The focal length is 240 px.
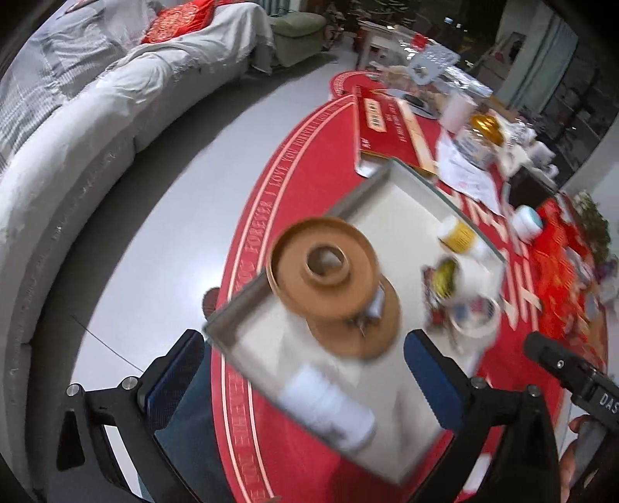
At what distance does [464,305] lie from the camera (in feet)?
0.61

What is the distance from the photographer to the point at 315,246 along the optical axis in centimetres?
17.3

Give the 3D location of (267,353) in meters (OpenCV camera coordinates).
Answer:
(-0.030, 0.073, 0.185)

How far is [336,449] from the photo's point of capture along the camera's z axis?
0.13 m

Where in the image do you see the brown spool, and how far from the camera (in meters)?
(325, 270), 0.179 meters

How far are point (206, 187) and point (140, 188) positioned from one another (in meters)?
0.29

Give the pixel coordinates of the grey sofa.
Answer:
(77, 127)

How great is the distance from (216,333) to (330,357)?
9.6 cm

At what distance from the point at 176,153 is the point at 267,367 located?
1.01 meters

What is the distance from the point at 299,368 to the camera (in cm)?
18.2

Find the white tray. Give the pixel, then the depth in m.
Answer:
(391, 201), 0.273 m

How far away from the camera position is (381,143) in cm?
29.8

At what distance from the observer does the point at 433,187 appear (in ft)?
0.84

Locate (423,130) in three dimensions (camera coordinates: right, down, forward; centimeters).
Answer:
(24.5, -27.4, 38.9)

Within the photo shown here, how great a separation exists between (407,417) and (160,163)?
1095mm

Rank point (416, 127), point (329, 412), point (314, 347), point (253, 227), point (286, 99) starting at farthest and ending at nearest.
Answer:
point (286, 99), point (416, 127), point (253, 227), point (314, 347), point (329, 412)

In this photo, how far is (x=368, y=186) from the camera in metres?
0.26

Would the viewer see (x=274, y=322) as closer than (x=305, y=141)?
Yes

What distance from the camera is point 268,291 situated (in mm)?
203

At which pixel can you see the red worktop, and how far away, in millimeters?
[294, 201], 260 millimeters

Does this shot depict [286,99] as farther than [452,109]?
Yes
